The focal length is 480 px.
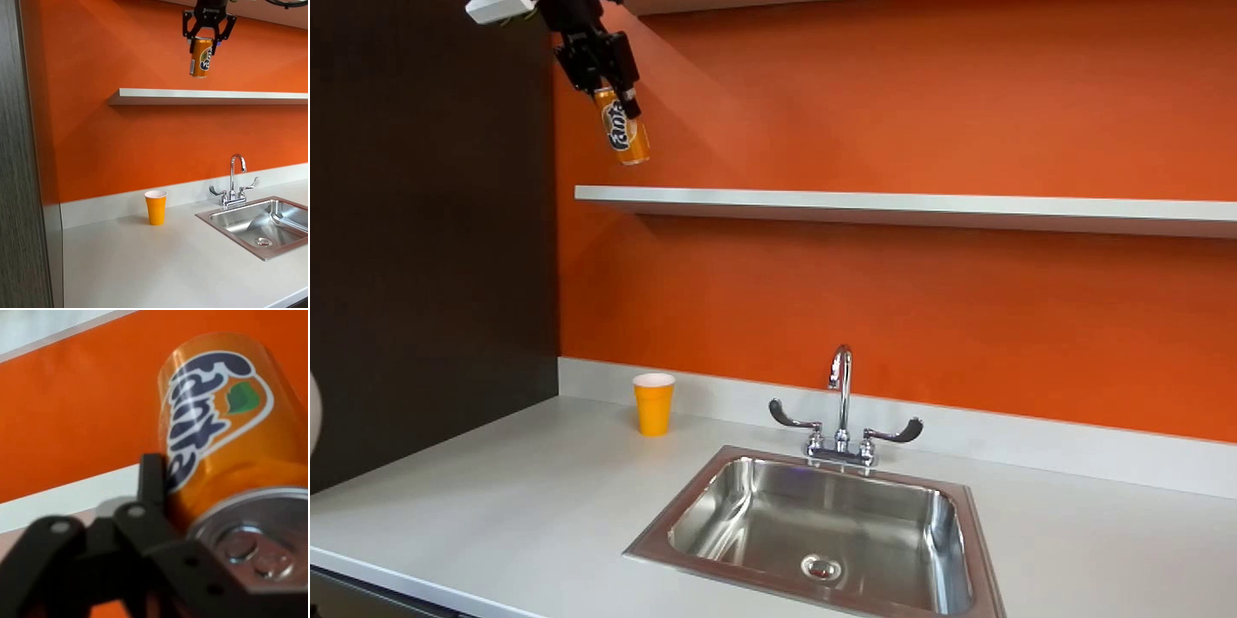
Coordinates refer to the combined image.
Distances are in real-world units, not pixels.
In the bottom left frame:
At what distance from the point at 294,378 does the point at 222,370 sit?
1.514 ft

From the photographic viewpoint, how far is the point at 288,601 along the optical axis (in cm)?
9.2

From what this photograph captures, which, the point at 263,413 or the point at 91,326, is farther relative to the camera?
the point at 91,326

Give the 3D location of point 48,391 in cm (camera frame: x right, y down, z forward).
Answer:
(-16.5, -11.3, 74.8)

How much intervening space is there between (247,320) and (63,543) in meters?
0.611

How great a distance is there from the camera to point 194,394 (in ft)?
0.548

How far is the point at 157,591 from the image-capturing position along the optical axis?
0.330 feet

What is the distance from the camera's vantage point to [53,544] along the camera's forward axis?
112 mm

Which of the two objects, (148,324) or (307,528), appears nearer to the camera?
(307,528)

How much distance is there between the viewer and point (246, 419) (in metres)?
0.149

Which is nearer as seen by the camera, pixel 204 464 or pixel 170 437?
pixel 204 464

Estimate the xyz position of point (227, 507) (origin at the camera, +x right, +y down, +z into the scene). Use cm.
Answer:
(2.0, 1.2, 13.3)

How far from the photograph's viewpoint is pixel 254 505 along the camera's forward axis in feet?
0.437

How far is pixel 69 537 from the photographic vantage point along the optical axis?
0.376ft

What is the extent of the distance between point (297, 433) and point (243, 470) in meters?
0.025

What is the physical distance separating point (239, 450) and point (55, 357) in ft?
2.217

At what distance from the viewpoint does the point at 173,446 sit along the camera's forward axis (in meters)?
0.161
